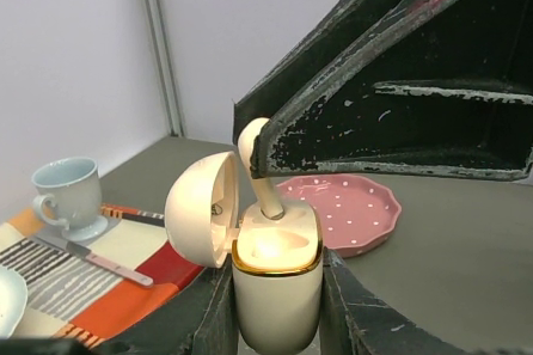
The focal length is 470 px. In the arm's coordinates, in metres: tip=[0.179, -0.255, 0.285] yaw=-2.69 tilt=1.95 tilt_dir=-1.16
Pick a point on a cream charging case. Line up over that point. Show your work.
Cream charging case: pixel (276, 253)
Going straight down, the gripper lands at: (279, 260)
Offset right in the picture ≈ 0.002 m
Offset up in the picture ≈ -0.029 m
Picture right, in the arm's axes = (cos(yaw), sin(yaw)) = (cos(-2.69), sin(-2.69)) = (-0.900, -0.436)
Picture up, in the arm's axes = (-sin(yaw), cos(yaw)) = (0.436, -0.900)
Move = offset right × picture right + offset up × picture up = 0.002 × (-0.900, -0.436) + (-0.029) × (0.436, -0.900) = (-0.014, 0.025) m
Goal = tip + move = (0.179, -0.255) + (-0.014, 0.025) = (0.165, -0.230) m
Distance to move = √((-0.014)² + 0.025²) = 0.029 m
Lined up before moving (within 0.02 m)? 0.029 ≥ 0.02, so no
